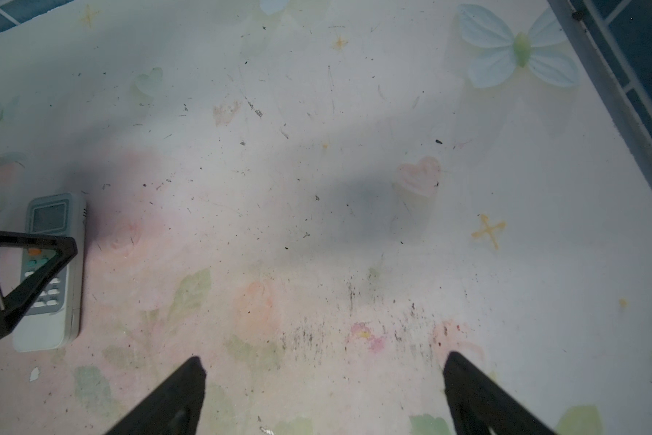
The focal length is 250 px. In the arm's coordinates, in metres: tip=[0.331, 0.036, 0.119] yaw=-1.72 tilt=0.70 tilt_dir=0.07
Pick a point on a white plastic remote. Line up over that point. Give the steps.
White plastic remote: pixel (56, 215)
Spot straight below the gripper: (342, 323)
Gap right in the image ≈ -0.277 m
Gap up in the image ≈ 0.092 m
Image right, in the arm's axes = (cos(yaw), sin(yaw)) = (cos(-1.72), sin(-1.72)) = (-0.149, -0.989)
Image up, in the arm's axes = (-sin(yaw), cos(yaw)) = (0.989, -0.149)
Move = gap right * image right + gap up * image up = -0.277 * (-0.149, -0.989) + 0.092 * (0.989, -0.149) = (0.132, 0.260) m
Goal = tip + move = (0.331, 0.036) + (0.132, 0.260) = (0.463, 0.296) m
Distance to move = sqrt(0.132^2 + 0.260^2) = 0.292 m
Lined up before moving (within 0.02 m)? 0.292 >= 0.02, so no
